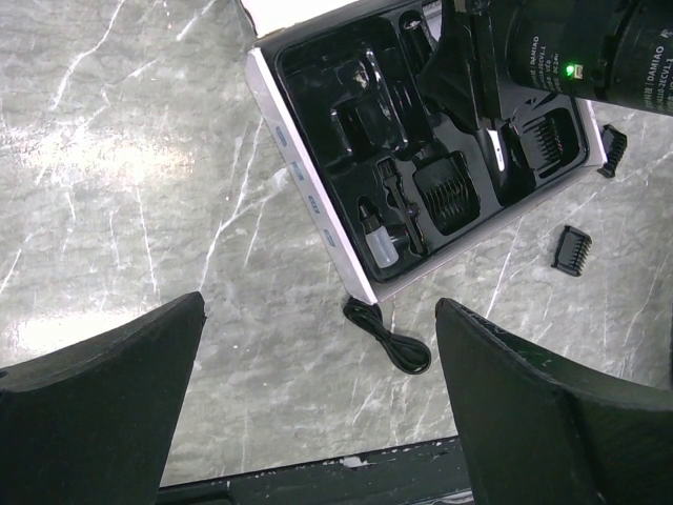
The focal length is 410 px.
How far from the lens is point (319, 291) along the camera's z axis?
37.4 cm

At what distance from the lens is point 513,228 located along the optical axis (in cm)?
43.7

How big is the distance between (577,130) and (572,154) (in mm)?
21

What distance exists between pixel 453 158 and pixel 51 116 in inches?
12.37

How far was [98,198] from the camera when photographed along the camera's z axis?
31.0 cm

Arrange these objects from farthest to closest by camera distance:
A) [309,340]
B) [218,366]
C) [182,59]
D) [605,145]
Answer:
[605,145] → [309,340] → [218,366] → [182,59]

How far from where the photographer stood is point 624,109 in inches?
18.54

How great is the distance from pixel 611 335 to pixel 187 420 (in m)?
0.49

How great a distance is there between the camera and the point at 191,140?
1.073 ft

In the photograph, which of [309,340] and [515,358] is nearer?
[515,358]

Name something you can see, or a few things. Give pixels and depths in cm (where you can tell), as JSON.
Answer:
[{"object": "cord", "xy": [392, 343]}, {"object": "table", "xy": [126, 157], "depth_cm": 31.3}]

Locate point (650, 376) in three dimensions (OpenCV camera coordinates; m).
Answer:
(0.411, 0.157, 0.530)

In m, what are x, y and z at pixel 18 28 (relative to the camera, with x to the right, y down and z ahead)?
(-0.220, -0.157, 0.284)

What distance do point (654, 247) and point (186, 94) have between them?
0.56 metres

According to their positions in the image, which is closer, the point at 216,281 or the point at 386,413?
the point at 216,281

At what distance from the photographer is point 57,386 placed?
7.1 cm

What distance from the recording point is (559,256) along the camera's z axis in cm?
45.1

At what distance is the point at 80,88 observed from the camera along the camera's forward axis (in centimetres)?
29.9
